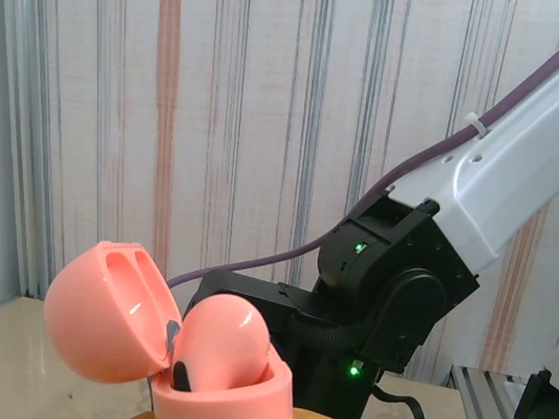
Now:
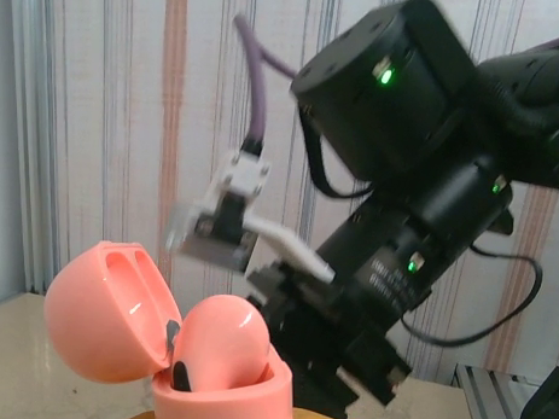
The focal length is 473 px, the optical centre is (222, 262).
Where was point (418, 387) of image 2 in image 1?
[413, 388]
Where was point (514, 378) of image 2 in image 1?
[510, 379]
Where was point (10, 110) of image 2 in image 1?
[3, 113]
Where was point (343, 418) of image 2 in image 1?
moved
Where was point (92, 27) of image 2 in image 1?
[85, 29]
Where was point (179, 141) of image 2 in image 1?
[173, 144]
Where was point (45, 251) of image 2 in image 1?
[39, 255]
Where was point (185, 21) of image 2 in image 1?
[178, 23]
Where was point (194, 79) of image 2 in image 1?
[189, 81]
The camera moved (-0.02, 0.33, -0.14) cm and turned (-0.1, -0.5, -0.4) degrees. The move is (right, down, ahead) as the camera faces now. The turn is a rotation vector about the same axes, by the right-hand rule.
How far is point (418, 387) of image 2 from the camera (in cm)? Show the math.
Match in image 1: (413, 388)
Lens distortion: small
With the camera's turn undone = (413, 388) rotated by (0.1, 0.5, 0.4) degrees = (417, 389)
Disparity in y = 389 - 387 = 2 px, too small to triangulate
Depth by eye ~ 62.4 cm
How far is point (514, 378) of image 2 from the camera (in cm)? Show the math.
Match in image 1: (510, 379)
Lens distortion: small
With the camera's turn undone = (510, 379) rotated by (0.1, 0.5, 0.4) degrees = (515, 381)
Disparity in y = 381 - 378 = 3 px, too small to triangulate
Depth by eye ~ 66.3 cm
